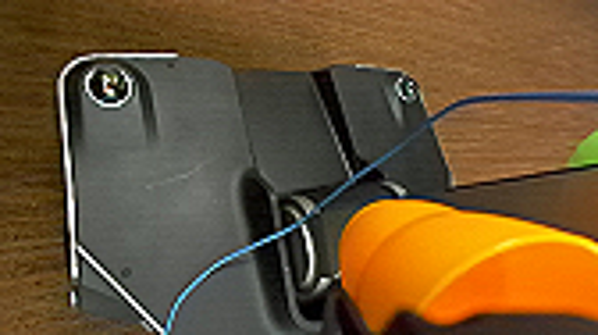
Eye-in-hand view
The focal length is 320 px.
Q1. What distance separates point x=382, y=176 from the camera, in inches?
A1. approx. 22.5 in

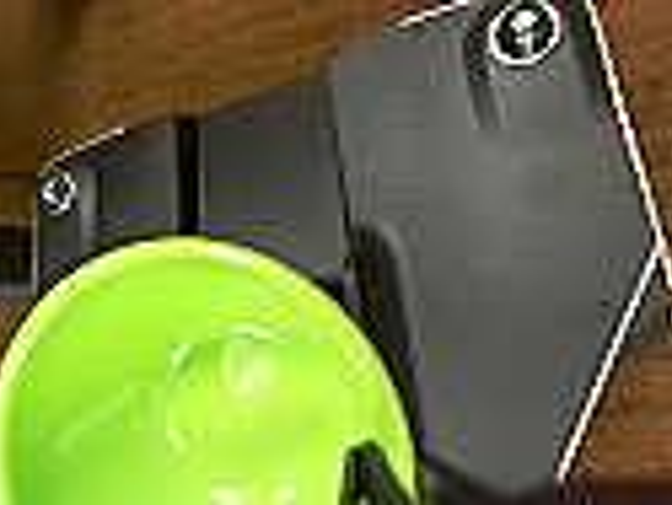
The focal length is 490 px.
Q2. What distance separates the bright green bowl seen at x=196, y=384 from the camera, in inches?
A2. approx. 6.5 in

